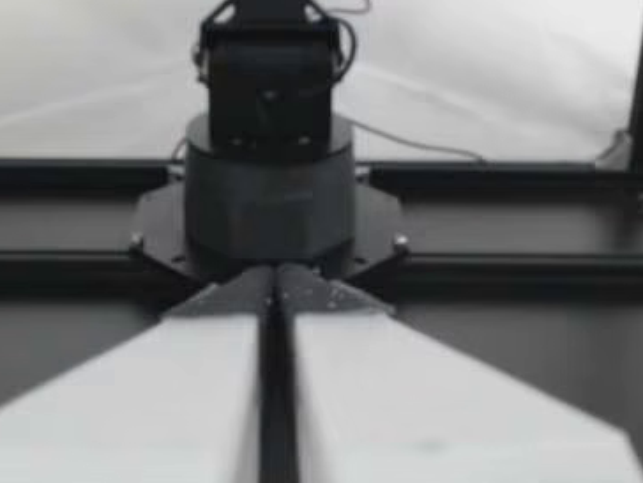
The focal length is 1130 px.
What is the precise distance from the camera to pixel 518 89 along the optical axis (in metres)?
1.011

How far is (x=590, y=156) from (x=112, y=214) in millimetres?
421

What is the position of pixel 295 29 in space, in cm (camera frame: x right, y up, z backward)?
(-1.5, 12.6, -66.9)

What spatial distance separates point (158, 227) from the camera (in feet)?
2.670

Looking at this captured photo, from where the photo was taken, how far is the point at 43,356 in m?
0.708

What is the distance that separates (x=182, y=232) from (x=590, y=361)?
29.6 centimetres

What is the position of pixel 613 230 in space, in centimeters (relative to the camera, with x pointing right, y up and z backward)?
(22.5, 0.8, -87.7)

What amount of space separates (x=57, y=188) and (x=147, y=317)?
0.762 feet

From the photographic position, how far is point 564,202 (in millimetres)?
920

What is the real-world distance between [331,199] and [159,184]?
0.237 m

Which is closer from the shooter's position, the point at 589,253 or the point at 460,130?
the point at 589,253

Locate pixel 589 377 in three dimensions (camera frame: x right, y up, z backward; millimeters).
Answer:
(164, -83, -696)

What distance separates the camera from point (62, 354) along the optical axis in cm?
71.0

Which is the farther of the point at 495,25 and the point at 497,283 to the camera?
the point at 495,25

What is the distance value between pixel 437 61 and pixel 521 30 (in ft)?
0.261

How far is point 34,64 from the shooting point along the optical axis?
3.279ft

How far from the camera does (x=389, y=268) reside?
2.571 feet

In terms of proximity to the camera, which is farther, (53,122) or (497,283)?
(53,122)

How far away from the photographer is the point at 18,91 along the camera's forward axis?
1007 millimetres

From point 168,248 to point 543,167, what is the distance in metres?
0.339

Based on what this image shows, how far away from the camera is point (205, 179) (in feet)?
2.447
